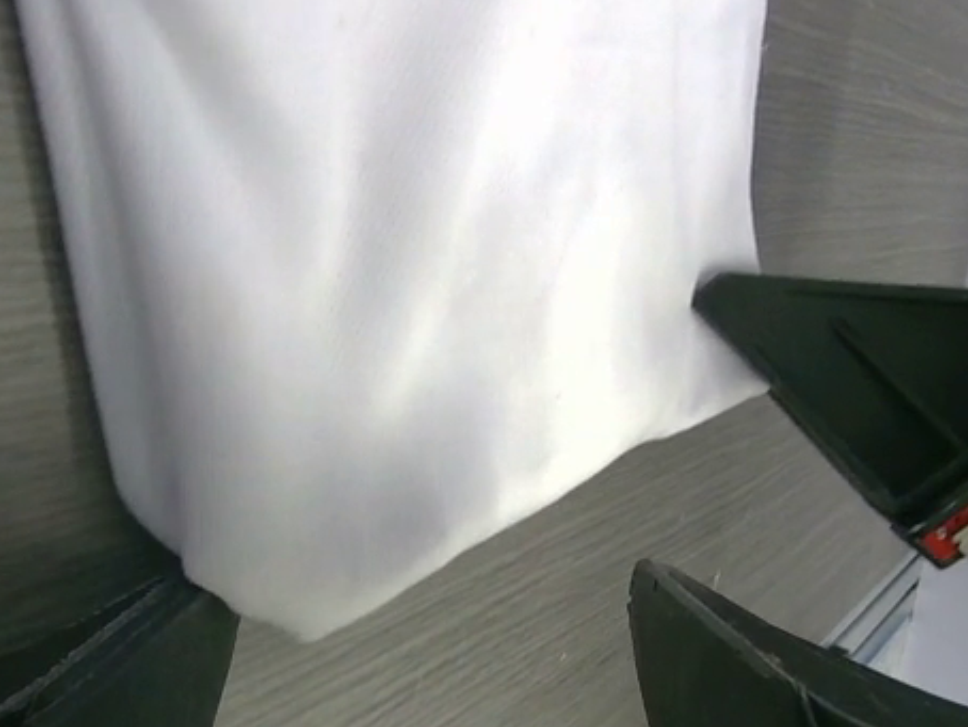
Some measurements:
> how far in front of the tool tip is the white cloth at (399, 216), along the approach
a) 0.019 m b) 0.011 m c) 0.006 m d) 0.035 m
d
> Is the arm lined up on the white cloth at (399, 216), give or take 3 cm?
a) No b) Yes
a
